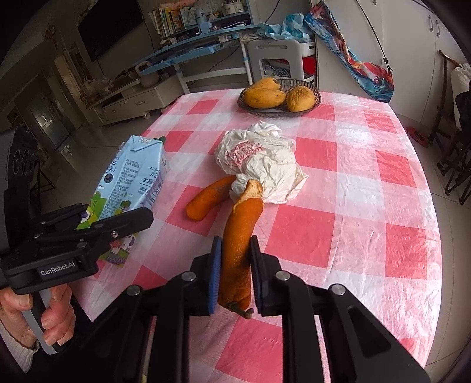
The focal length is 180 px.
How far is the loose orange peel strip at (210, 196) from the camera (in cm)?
17.2
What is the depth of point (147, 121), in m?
1.465
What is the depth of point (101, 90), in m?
1.418
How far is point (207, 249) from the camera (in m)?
0.160
